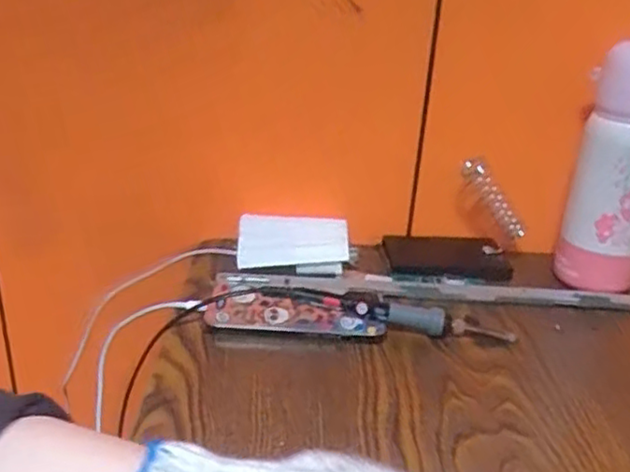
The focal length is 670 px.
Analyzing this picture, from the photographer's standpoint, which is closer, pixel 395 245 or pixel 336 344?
pixel 336 344

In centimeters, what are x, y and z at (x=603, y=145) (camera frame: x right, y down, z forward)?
(23.0, -7.2, 53.7)

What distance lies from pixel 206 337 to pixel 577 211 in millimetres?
329

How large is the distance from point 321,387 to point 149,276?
218mm

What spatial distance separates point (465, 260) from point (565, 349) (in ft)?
0.473

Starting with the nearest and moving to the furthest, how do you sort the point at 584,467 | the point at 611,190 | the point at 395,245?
the point at 584,467, the point at 611,190, the point at 395,245

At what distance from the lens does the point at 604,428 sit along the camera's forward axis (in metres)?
0.436

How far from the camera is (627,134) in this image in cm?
52.4

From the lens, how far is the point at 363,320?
512 mm

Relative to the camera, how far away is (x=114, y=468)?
23.3 cm

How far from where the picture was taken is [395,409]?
0.444m

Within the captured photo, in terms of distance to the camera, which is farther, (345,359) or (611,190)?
(611,190)

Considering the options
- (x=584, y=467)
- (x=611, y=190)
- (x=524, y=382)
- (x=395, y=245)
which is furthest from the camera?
(x=395, y=245)

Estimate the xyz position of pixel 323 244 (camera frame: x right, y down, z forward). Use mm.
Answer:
(8, 8, 583)

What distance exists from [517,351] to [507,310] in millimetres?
54

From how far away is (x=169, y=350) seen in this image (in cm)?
49.3

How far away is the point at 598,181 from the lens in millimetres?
549

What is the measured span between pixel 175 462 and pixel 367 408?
0.239 m

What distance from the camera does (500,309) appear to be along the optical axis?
0.555 meters

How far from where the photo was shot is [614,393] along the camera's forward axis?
464 millimetres

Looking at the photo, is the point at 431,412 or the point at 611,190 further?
the point at 611,190

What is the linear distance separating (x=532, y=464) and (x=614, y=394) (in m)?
0.097

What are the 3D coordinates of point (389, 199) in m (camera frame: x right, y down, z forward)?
(0.085, -0.041, 0.761)
